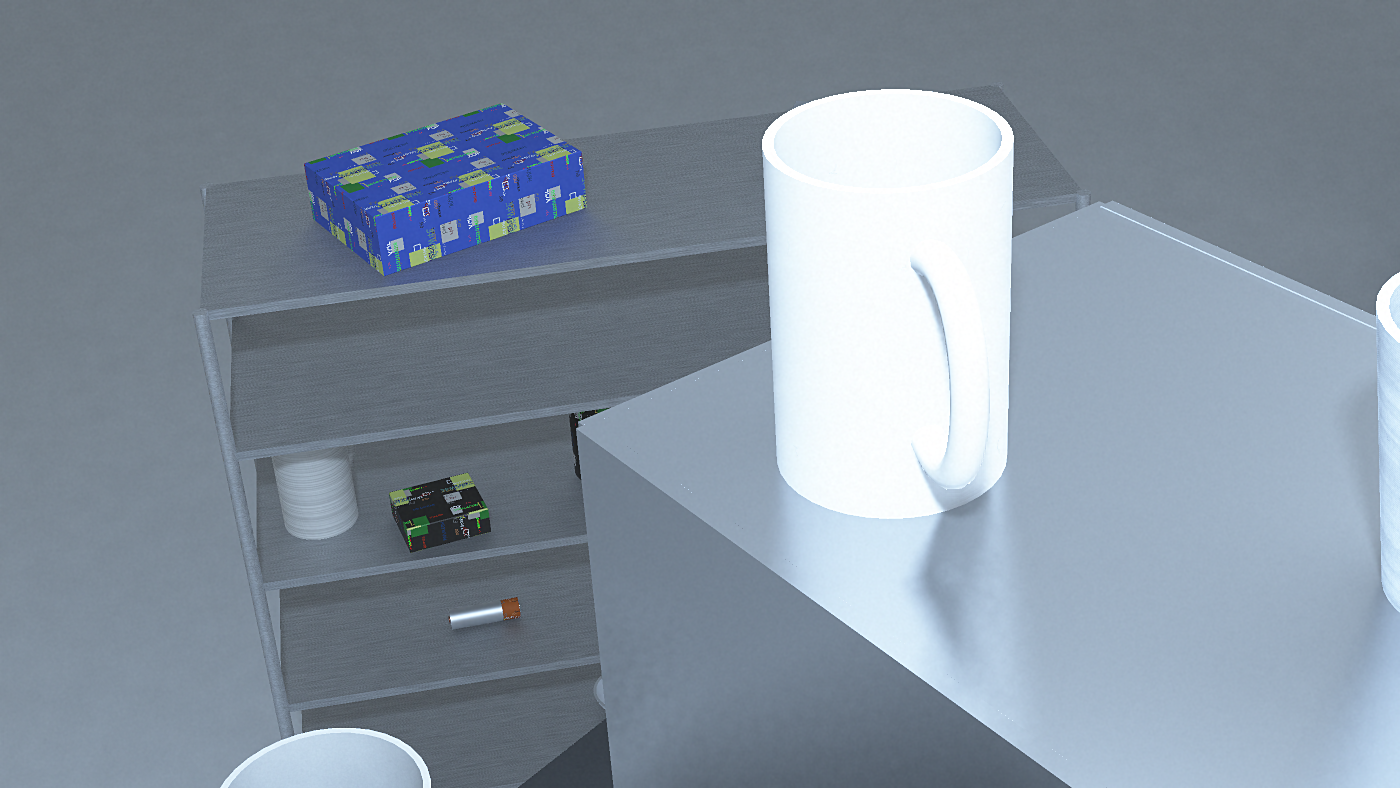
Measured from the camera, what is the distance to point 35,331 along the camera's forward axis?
3.330 metres

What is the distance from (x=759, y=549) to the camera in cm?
57.3

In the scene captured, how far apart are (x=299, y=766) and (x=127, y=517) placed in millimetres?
2098

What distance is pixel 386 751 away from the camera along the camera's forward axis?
0.844 metres

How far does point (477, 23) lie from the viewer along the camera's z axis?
4385mm

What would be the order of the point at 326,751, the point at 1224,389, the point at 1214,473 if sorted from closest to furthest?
the point at 1214,473
the point at 1224,389
the point at 326,751

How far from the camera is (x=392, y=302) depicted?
82.46 inches

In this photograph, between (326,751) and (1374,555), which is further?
(326,751)

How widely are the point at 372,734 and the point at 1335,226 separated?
2814mm

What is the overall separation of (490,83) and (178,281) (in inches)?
35.26

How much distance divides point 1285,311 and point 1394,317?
0.154m

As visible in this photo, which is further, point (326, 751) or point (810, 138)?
point (326, 751)

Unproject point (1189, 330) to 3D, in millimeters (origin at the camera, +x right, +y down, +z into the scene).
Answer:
(155, -20, 663)

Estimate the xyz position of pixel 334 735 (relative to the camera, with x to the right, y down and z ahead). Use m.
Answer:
(-0.148, 0.138, 0.848)

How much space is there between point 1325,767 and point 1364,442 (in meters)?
0.144

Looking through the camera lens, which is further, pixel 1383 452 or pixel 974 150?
pixel 974 150

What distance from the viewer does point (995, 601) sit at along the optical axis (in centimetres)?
54.8

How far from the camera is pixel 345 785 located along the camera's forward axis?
2.813ft

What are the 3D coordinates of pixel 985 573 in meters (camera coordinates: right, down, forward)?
(0.076, 0.048, 0.559)

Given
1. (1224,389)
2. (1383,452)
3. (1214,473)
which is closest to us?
(1383,452)

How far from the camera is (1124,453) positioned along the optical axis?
0.605 metres

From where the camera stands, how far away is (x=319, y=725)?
87.11 inches

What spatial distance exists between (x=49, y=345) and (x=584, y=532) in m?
1.604
